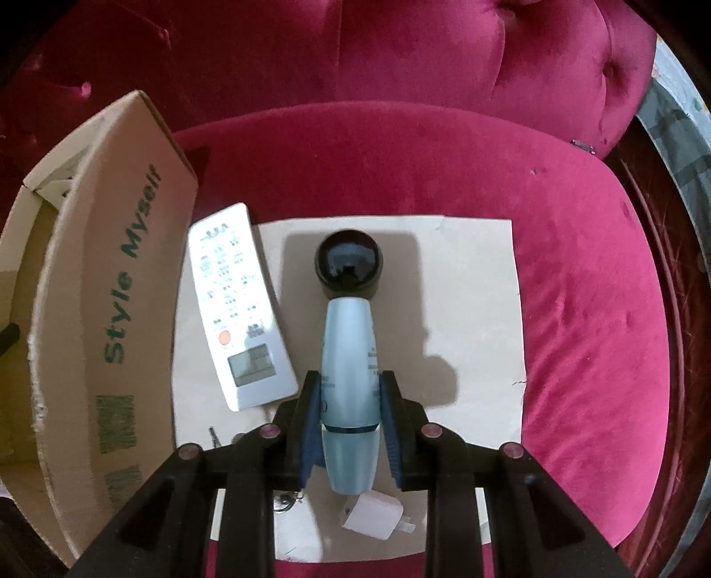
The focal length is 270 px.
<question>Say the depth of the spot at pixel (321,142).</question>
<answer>~21.4 cm</answer>
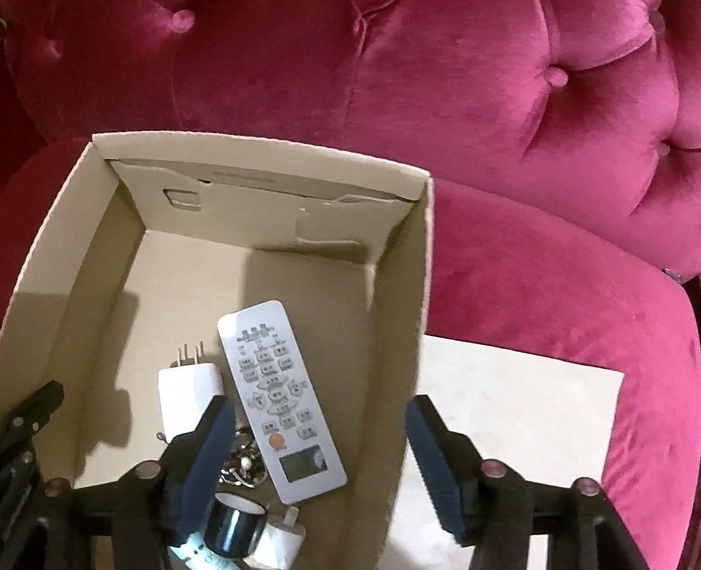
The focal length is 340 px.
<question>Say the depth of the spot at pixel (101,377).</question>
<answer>~20.9 cm</answer>
